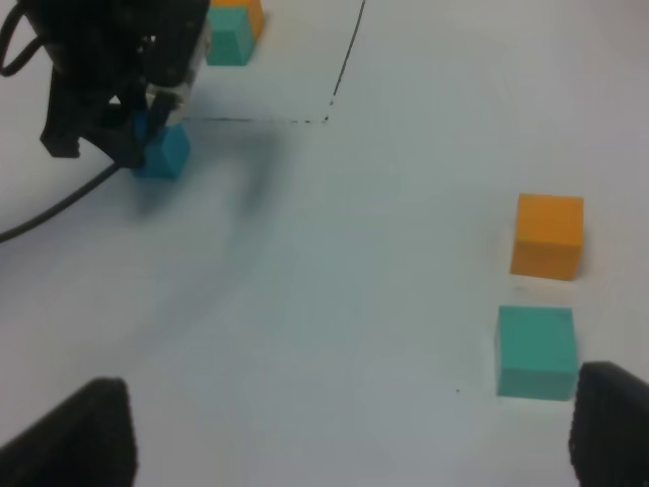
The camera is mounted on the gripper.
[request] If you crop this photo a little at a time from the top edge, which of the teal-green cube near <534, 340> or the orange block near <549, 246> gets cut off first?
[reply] The orange block
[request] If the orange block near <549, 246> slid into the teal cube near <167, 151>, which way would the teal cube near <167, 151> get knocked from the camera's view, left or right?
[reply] Left
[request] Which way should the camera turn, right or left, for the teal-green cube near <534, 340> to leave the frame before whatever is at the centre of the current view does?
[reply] Left
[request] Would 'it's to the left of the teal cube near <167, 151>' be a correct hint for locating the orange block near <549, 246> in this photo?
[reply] No
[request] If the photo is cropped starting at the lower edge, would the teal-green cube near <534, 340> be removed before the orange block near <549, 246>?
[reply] Yes
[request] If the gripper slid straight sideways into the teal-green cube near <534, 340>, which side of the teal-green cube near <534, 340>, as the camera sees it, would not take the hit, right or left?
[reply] Right
